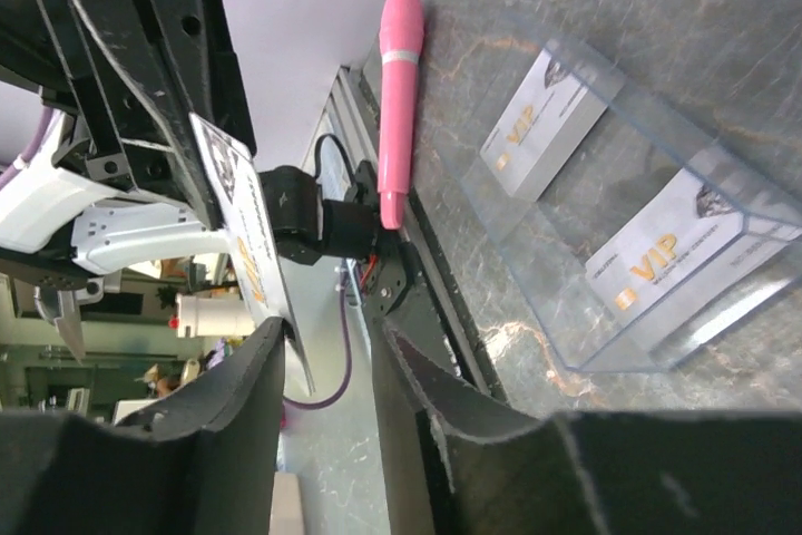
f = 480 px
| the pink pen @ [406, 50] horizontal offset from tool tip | 7 cm right |
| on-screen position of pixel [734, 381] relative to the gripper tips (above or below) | below |
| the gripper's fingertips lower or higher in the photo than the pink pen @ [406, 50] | lower |
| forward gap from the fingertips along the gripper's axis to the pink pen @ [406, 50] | 39 cm |
